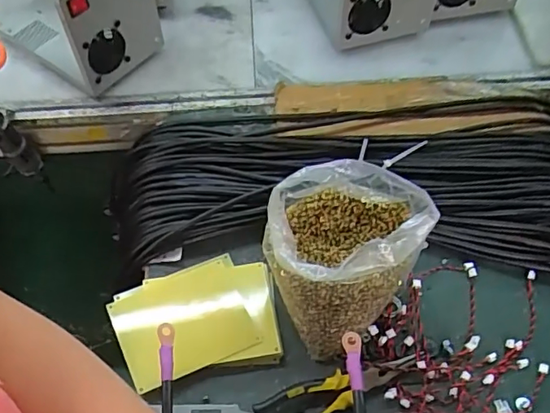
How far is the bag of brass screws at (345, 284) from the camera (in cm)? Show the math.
Endpoints: (335, 161), (335, 358)
True size ≈ 22.2 cm
Apparent size = 358 - 161 = 197 px
Focal length ≈ 540 px
Distance from the camera = focal length * true size / apparent size = 540 * 22.2 / 197 = 60.9 cm
